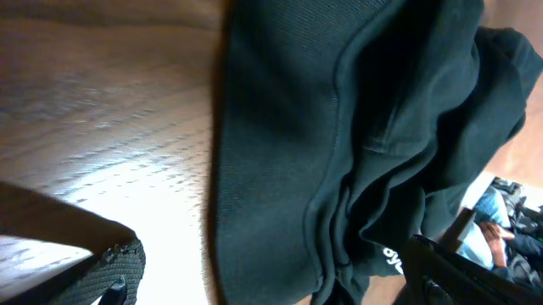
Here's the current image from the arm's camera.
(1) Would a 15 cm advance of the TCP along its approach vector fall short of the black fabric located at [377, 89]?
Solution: no
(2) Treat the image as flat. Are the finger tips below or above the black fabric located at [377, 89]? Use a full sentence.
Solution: The finger tips appear below the black fabric located at [377, 89] in the image.
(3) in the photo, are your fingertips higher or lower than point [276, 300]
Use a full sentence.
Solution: The fingertips are higher in the photo.
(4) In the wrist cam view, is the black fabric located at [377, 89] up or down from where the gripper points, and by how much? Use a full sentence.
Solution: In the eye-in-hand camera, the up/down gap between the gripper's aim and the black fabric located at [377, 89] is 3.9 cm up.
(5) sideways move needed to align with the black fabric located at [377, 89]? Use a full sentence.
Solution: The side offset from the fingertips to the black fabric located at [377, 89] works out to 5.5 cm right.
